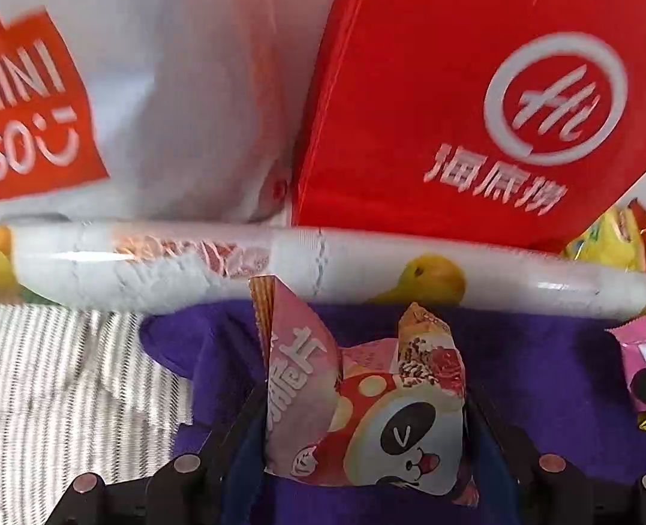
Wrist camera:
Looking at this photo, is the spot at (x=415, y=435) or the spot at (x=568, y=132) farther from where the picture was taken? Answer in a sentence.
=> The spot at (x=568, y=132) lies farther out.
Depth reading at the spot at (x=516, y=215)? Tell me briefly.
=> About 221 mm.
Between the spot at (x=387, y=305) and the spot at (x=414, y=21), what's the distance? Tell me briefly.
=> Close to 138 mm.
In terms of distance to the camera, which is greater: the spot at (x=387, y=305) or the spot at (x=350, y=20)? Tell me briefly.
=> Looks like the spot at (x=387, y=305).
